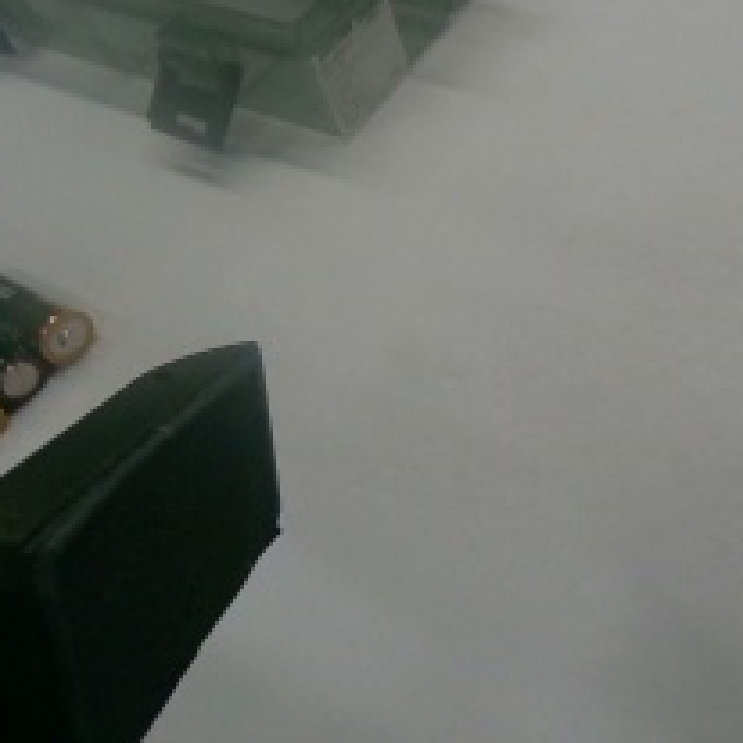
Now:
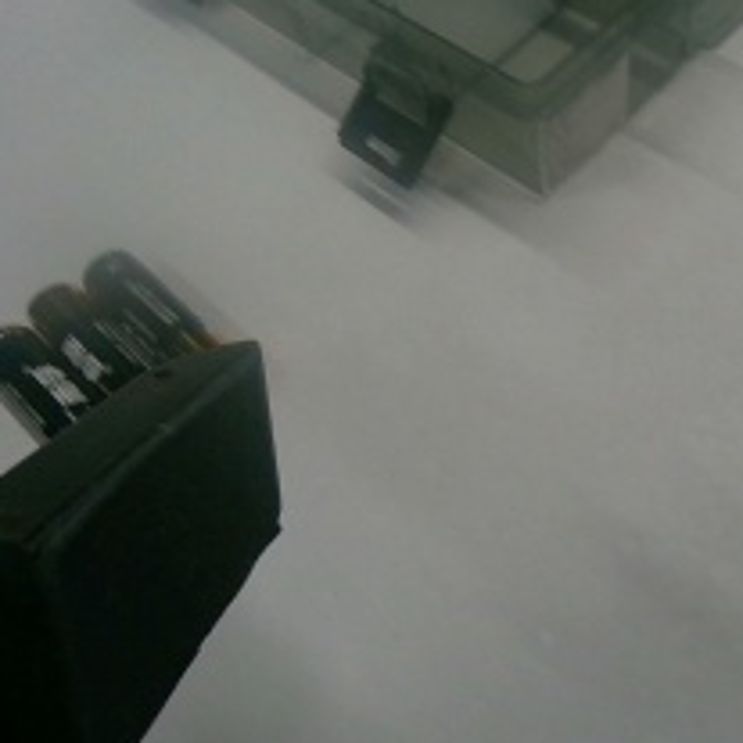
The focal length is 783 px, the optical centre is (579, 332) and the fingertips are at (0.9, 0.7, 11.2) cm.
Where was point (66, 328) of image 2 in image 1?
out of view
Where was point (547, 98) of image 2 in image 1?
[313, 35]
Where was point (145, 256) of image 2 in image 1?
out of view
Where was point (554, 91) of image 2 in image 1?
[319, 28]
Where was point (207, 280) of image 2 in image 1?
[36, 263]
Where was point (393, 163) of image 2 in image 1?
[200, 132]
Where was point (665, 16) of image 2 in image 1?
out of view
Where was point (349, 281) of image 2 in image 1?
[177, 241]
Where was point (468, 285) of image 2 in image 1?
[285, 221]
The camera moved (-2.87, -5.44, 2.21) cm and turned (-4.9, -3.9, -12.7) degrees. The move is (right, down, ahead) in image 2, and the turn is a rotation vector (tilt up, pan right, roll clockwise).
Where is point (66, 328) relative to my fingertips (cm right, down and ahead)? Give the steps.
Match in image 1: out of view, so can't triangulate
Depth ~ 18.1 cm
Right of the camera = (x - centre x) * depth / focal length = (66 - 579) * 18.1 / 783 = -11.9 cm
Down from the camera = (y - centre y) * depth / focal length = (328 - 332) * 18.1 / 783 = -0.1 cm
From the fingertips = (right, down, depth) - fingertips = (-11.9, -0.1, 18.1) - (0.9, 0.7, 11.2) = (-12.8, -0.8, 6.9) cm
Between the fingers? no
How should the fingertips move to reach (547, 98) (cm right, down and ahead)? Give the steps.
Match in image 1: (313, 35)
Lens distortion: small
Without the rotation = (313, 35) rotated by (4.9, 3.9, 12.7) degrees = (442, -85)
Parallax in y = -85 - 98 = -183 px
Pixels from centre = -85 - 332 = -417 px
Depth = (focal length * move down - pixels from centre * move ahead) / parallax = (783 * (-5.44) - (-417) * 2.21) / (-183) = (-4259.52 - (-921.57)) / (-183) = -3337.95 / (-183) = 18.2 cm
Right of the camera = (x - centre x) * depth / focal length = (547 - 579) * 18.2 / 783 = -0.7 cm
Down from the camera = (y - centre y) * depth / focal length = (98 - 332) * 18.2 / 783 = -5.4 cm
From the fingertips = (right, down, depth) - fingertips = (-0.7, -5.4, 18.2) - (0.9, 0.7, 11.2) = (-1.6, -6.1, 7.0) cm
Between the fingers? no
